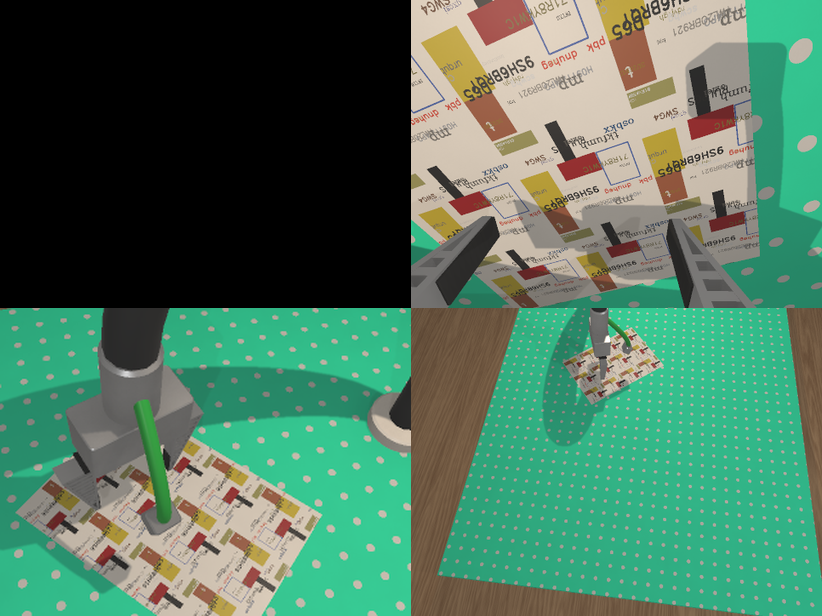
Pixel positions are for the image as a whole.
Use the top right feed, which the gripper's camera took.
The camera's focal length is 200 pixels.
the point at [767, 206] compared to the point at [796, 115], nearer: The point at [796, 115]
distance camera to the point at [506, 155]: 11.0 centimeters
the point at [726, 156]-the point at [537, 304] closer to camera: The point at [726, 156]
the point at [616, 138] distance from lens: 10.6 centimeters
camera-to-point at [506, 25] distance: 8.3 centimeters
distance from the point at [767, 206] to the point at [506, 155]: 16.2 centimeters
